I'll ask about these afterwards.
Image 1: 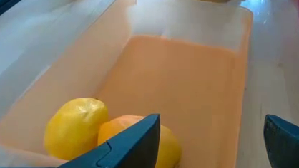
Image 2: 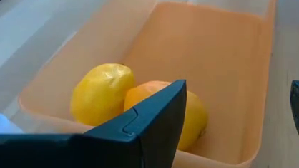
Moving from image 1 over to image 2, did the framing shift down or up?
Down.
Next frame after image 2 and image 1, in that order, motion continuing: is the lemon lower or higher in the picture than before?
Lower.
